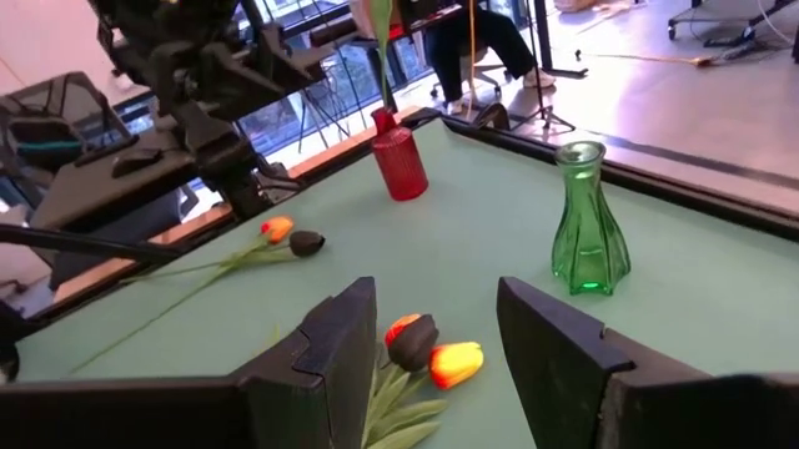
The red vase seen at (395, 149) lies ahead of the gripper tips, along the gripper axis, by 44.3 centimeters.
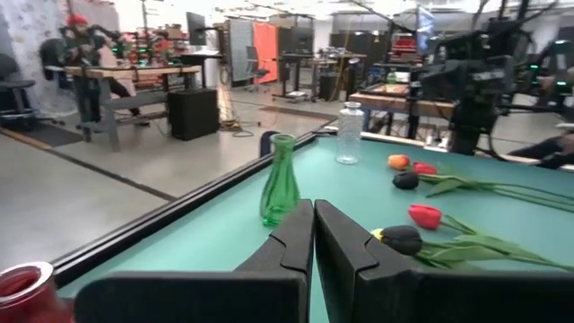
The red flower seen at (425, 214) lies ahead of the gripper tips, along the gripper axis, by 27.2 centimeters.
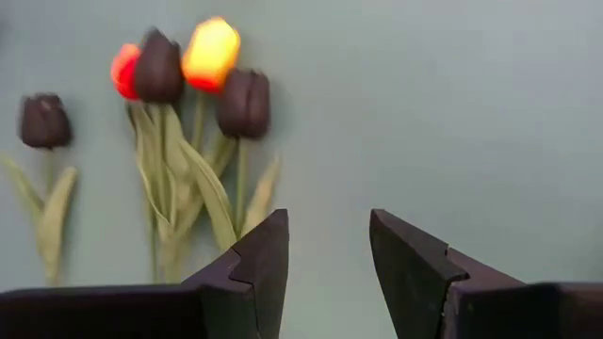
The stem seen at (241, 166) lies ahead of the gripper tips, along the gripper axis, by 9.9 centimeters.
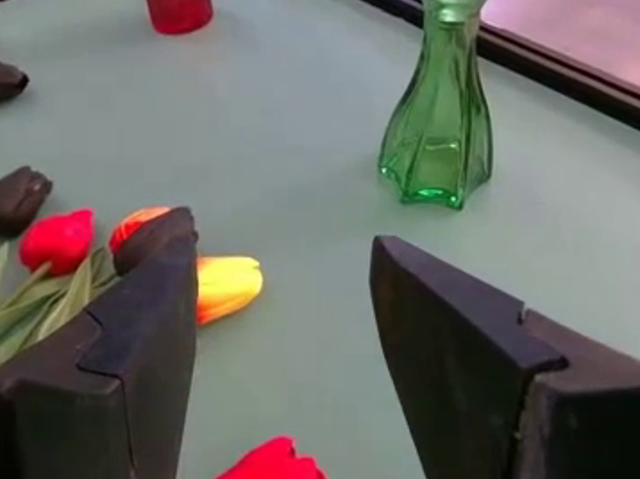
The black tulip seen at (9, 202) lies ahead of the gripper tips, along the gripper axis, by 21.8 centimeters.
